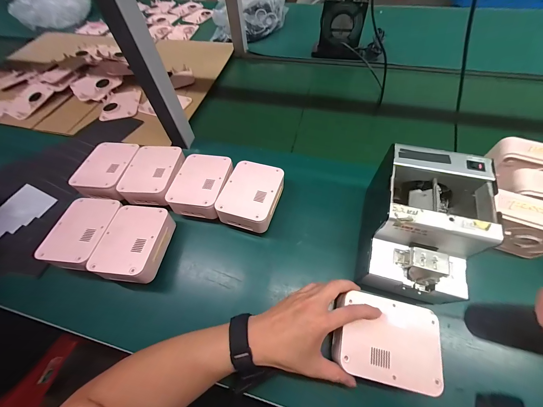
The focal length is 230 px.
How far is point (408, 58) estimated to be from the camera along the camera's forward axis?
926mm

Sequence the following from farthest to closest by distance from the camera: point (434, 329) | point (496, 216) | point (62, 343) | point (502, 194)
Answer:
point (62, 343)
point (502, 194)
point (434, 329)
point (496, 216)

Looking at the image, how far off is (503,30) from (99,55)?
1452 mm

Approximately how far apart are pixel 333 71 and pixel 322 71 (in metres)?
0.039

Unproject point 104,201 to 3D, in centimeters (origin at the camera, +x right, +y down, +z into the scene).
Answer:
(-31.9, -0.4, 44.5)

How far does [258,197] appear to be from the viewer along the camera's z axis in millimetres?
417

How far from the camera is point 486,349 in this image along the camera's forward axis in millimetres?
326

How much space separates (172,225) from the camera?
440mm

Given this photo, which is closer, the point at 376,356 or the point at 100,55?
the point at 376,356

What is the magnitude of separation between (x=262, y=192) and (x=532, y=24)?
1.239 metres

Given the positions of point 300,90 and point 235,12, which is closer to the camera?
point 235,12

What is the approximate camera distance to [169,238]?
0.438 meters

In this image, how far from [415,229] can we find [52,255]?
1.862 feet

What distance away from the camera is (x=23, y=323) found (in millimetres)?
517

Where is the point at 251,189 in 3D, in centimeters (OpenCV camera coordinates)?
(-3.7, -2.6, 42.7)

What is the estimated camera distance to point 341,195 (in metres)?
0.602

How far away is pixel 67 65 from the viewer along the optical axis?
2.272 feet

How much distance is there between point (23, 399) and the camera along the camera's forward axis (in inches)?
22.25

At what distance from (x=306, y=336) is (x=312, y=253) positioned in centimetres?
31.3

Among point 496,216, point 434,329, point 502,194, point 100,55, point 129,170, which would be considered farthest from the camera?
point 100,55

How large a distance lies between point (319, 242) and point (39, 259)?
0.549m

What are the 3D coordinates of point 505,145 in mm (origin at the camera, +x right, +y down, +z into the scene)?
(387, -97, 385)

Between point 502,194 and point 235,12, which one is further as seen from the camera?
point 235,12
